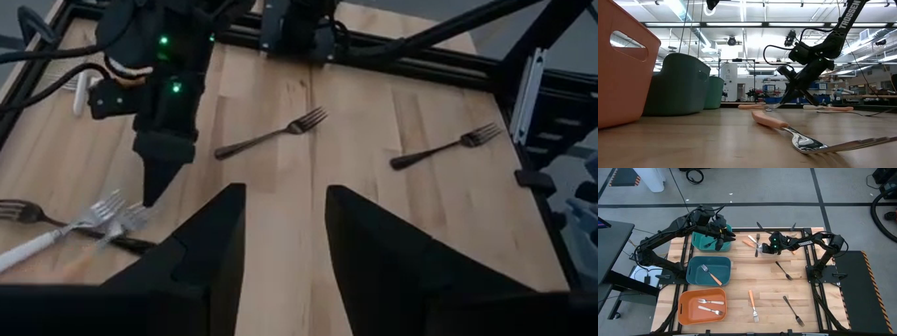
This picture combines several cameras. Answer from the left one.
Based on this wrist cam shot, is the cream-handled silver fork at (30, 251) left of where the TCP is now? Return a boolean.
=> True
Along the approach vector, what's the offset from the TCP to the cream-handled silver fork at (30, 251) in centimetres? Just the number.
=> 27.9
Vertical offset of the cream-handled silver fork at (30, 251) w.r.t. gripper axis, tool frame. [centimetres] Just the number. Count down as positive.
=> 21.3
